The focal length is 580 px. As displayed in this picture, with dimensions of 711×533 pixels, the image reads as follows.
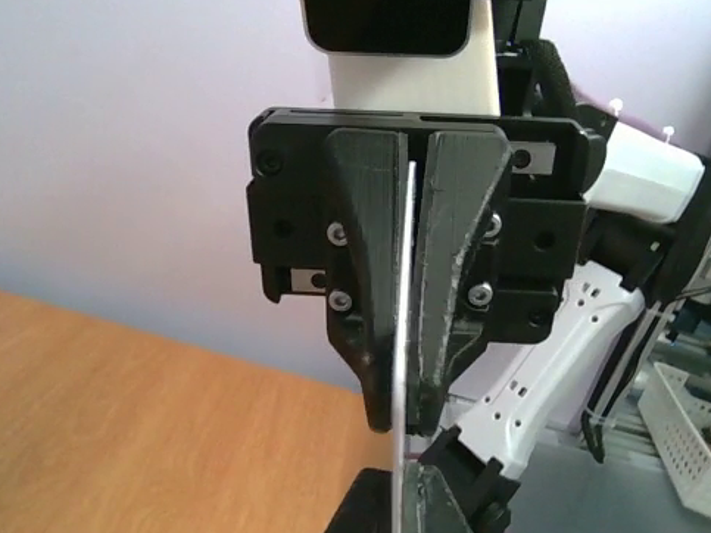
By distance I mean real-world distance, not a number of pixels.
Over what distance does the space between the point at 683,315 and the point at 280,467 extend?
1.163 meters

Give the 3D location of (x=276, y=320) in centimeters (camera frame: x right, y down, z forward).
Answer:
(-10.8, 7.5, 79.9)

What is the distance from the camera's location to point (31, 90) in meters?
0.721

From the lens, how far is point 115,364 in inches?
27.91

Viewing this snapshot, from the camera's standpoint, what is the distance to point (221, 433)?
0.645 m

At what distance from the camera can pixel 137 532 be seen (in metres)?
0.505

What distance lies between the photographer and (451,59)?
0.550 ft

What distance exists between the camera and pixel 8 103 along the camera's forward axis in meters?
0.729

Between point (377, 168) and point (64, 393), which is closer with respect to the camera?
point (377, 168)

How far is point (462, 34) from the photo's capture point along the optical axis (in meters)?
0.151

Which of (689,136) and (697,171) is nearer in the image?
(697,171)

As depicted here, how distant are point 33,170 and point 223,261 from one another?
0.848ft

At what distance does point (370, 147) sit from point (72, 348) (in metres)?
0.677

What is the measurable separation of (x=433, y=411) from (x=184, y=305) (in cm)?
73.8

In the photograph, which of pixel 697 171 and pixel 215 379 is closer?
pixel 697 171

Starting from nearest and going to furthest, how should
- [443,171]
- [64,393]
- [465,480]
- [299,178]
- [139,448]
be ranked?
[443,171] → [299,178] → [465,480] → [139,448] → [64,393]

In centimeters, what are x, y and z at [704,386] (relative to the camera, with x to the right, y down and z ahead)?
(59.9, 20.5, 93.7)

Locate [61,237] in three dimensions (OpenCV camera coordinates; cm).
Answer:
(-38.5, -3.7, 78.3)

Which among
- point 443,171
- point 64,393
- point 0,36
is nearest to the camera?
point 443,171

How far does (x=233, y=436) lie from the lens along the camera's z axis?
2.122ft

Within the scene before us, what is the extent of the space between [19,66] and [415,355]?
2.528ft

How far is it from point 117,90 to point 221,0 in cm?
16.6

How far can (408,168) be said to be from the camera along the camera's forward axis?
5.64 inches
